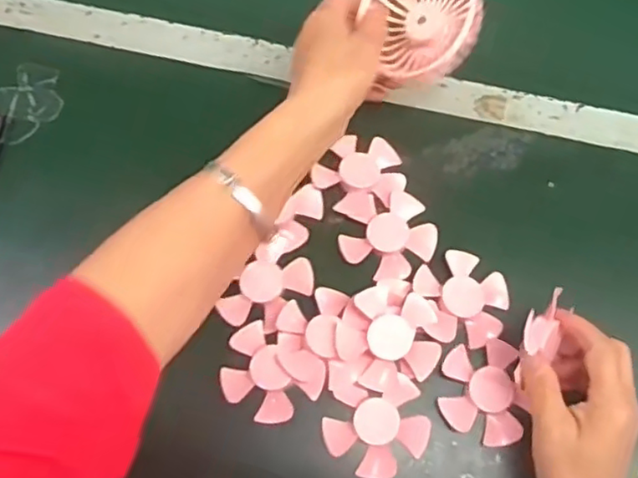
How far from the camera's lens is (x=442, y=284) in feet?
1.507

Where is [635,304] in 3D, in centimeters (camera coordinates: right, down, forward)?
(24.0, 5.0, 46.2)

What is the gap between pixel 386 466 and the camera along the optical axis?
1.390 ft

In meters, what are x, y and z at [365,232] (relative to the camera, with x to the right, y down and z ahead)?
(0.036, -0.005, 0.481)

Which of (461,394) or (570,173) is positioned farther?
(570,173)

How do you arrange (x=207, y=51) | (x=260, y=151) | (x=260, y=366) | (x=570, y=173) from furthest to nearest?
(x=207, y=51) > (x=570, y=173) > (x=260, y=366) > (x=260, y=151)

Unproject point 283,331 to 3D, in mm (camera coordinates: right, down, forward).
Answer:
(-26, 66, 453)

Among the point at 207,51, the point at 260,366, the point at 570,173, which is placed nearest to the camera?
the point at 260,366

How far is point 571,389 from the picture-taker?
0.422 m

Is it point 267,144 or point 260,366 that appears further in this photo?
point 260,366

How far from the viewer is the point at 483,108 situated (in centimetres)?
51.9

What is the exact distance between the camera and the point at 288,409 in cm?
43.9

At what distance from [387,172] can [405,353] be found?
0.145 metres

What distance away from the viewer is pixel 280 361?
44.7cm

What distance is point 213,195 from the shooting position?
0.371 m

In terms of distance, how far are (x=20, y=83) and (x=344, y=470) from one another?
16.13 inches

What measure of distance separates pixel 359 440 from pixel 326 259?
133mm

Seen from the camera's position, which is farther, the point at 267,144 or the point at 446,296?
the point at 446,296

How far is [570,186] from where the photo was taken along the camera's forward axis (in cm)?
49.4

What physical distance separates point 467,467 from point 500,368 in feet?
0.235

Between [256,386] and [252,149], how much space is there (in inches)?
6.57

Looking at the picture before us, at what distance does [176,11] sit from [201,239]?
0.621 metres

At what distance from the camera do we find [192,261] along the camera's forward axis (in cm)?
36.9
